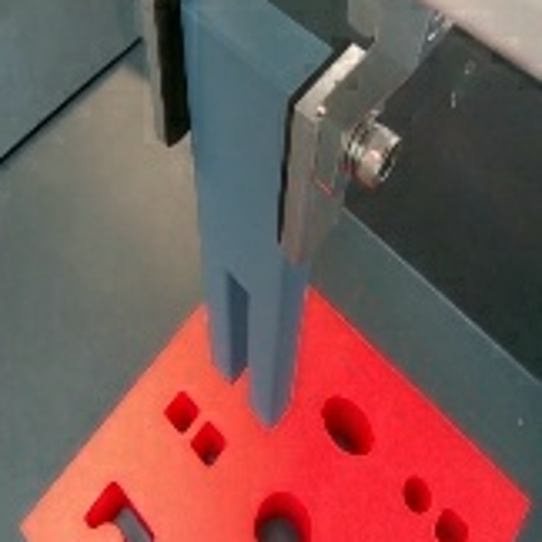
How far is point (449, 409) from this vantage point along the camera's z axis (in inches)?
16.51

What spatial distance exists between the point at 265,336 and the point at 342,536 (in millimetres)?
184

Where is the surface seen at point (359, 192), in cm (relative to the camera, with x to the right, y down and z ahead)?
(7.9, -5.3, 48.2)

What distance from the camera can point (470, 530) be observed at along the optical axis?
33.3cm

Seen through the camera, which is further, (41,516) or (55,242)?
(55,242)

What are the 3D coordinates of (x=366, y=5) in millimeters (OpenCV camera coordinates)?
(19, -40, 107)

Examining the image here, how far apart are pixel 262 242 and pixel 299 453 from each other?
0.707 feet

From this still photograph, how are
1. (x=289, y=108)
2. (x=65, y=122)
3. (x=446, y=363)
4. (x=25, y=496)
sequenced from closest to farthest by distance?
(x=289, y=108)
(x=25, y=496)
(x=446, y=363)
(x=65, y=122)

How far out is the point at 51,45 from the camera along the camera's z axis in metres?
0.51

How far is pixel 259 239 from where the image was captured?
0.496ft

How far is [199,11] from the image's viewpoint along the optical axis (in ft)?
0.41

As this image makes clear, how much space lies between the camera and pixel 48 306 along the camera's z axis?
42.4 cm

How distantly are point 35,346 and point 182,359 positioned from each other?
0.452 feet

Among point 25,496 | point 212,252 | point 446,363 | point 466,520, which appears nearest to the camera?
point 212,252

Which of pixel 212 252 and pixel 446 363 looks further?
pixel 446 363

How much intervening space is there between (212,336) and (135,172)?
1.003 ft

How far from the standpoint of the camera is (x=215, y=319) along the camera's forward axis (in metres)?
0.21

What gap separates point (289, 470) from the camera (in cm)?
33.8

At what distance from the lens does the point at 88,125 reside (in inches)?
20.06

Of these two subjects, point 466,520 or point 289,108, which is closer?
point 289,108

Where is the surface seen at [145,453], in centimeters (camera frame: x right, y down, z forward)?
(-8.2, 9.0, 33.4)

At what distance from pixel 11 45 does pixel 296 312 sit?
0.45m

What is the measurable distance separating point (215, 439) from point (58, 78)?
1.100 feet
